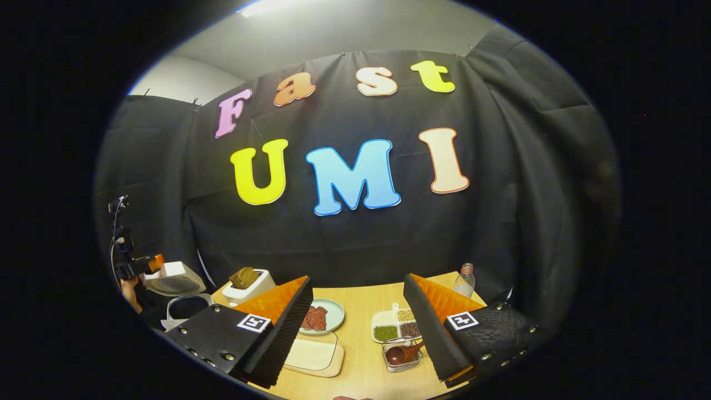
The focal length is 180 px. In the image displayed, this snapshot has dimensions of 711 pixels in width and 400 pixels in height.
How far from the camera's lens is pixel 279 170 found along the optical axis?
26.85 inches

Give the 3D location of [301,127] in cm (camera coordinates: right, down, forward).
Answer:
(-23.3, -36.6, 67.5)

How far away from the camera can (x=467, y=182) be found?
62.8cm

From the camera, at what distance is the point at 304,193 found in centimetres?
68.8

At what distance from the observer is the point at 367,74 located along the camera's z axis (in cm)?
66.2

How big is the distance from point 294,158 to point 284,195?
17.5 cm

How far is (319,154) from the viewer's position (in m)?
0.678

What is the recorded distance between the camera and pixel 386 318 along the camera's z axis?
1.418 feet

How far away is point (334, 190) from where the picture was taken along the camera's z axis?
2.258 feet

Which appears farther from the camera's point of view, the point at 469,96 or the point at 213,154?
the point at 213,154

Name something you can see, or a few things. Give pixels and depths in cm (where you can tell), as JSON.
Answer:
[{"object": "cooker", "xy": [182, 301]}, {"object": "bottle", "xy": [465, 280], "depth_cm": 34.0}, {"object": "toaster", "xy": [255, 290], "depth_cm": 43.4}, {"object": "wooden table", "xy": [361, 300], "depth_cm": 55.4}, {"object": "flat white lidded box", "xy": [311, 353]}, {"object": "wire chopstick holder", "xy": [401, 360]}]

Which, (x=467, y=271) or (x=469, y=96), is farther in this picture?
(x=469, y=96)

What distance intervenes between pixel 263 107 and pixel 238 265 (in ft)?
2.992

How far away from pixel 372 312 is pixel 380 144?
69.2 centimetres

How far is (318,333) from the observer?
0.380m

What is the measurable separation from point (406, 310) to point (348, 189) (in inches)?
20.87

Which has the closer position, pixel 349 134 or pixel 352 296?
pixel 352 296

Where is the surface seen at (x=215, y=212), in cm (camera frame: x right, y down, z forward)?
(-72.1, 5.4, 70.0)
